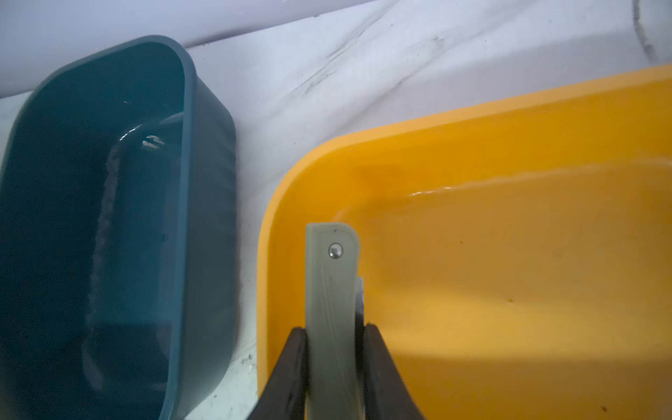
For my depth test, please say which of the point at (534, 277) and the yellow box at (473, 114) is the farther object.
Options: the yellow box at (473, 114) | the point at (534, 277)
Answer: the point at (534, 277)
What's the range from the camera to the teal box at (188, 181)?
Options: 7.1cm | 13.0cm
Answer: 13.0cm
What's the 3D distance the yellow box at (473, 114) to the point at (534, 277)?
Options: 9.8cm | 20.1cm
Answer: 9.8cm
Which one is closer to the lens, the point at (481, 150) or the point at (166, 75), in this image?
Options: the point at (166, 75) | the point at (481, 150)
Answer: the point at (481, 150)
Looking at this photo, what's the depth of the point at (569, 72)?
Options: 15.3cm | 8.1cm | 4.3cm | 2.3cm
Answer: 15.3cm
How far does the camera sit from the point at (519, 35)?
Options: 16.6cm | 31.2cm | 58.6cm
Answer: 16.6cm
